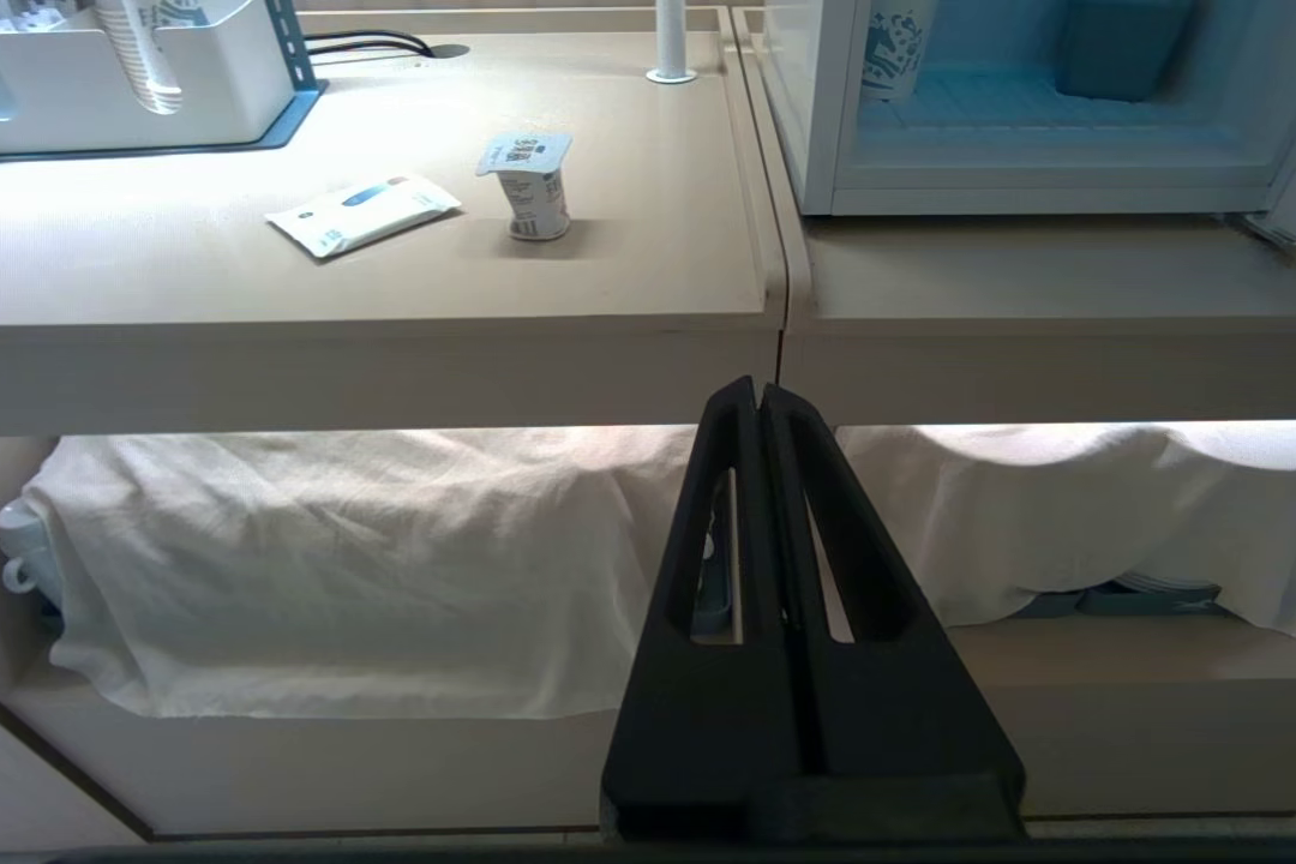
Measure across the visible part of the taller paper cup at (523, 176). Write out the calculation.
Physical size: about 7.5 cm
Opposite edges: (523, 133), (523, 239)
Size in the image = 239 - 133 = 106 px
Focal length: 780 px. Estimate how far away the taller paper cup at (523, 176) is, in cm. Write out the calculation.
Depth = focal length * physical size / size in the image = 780 * 7.5 / 106 = 55.2 cm
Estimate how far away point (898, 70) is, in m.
0.64
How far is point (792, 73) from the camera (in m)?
0.63
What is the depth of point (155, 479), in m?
0.84
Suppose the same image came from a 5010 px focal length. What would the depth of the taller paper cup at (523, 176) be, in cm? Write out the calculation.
Depth = focal length * physical size / size in the image = 5010 * 7.5 / 106 = 354.5 cm
